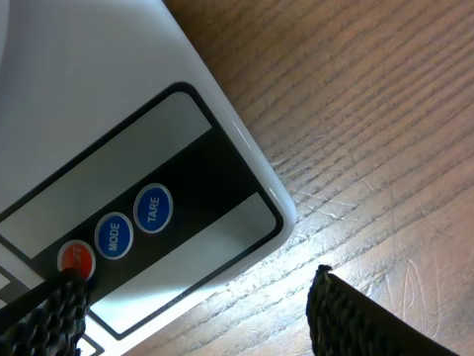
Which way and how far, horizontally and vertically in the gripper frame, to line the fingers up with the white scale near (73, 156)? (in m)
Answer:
left 0.03, then up 0.04
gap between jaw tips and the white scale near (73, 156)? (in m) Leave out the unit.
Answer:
0.05
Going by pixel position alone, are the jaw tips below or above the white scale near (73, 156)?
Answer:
below
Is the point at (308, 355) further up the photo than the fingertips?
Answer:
no
